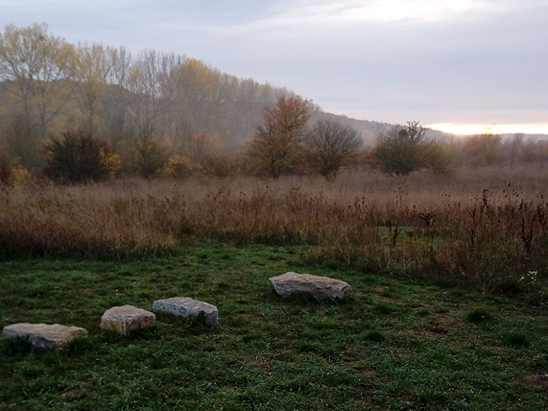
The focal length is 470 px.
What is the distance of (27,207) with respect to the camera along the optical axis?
9.39m

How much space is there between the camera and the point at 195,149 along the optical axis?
33.7m

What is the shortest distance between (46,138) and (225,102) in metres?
29.6

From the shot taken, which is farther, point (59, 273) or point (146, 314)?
point (59, 273)

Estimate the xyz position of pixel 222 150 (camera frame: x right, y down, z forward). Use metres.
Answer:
(-4.30, -4.60, 39.66)

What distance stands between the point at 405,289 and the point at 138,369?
12.9 feet

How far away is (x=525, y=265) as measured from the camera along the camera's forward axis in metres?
6.92

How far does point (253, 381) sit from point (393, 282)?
364 centimetres

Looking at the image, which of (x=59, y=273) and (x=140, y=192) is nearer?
(x=59, y=273)

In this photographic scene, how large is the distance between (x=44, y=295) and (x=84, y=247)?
228 cm

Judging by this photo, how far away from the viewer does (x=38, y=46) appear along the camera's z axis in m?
36.1

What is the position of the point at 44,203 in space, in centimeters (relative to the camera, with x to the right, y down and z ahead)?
(-492, -5, 1030)

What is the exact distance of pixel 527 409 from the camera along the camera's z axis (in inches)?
129

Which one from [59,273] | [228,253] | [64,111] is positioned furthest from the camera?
[64,111]

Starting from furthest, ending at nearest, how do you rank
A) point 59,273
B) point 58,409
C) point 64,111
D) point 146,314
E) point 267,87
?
point 267,87
point 64,111
point 59,273
point 146,314
point 58,409

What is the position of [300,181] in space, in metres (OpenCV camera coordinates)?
(1.10, -0.99, 19.11)

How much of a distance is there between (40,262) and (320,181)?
13.2 m

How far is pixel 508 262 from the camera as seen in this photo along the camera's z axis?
22.8 feet

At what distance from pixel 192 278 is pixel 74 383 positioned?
331cm

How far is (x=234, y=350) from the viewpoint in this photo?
4400 millimetres

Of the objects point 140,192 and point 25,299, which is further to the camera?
point 140,192

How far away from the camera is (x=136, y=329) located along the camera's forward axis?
4.66 meters

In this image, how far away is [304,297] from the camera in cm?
592
